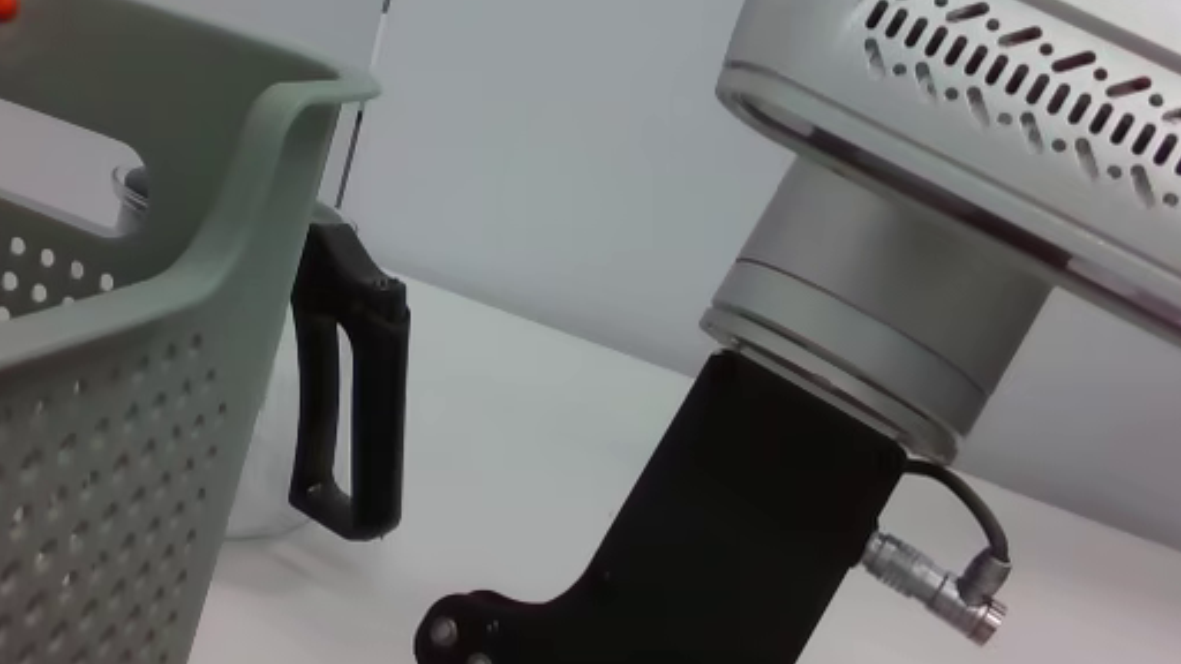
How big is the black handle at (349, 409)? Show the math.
Physical size ≈ 10.8 cm
Edge pixels: (348, 538), (351, 229)
Apparent size = sqrt((351 - 348)^2 + (538 - 229)^2) = 309 px
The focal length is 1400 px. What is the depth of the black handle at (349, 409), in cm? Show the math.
Distance = focal length * physical size / apparent size = 1400 * 10.8 / 309 = 48.9 cm
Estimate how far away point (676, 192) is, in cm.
89.0
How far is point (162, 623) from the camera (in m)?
0.309
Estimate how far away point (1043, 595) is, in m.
0.661
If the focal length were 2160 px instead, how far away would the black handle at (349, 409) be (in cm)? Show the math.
Distance = focal length * physical size / apparent size = 2160 * 10.8 / 309 = 75.5 cm
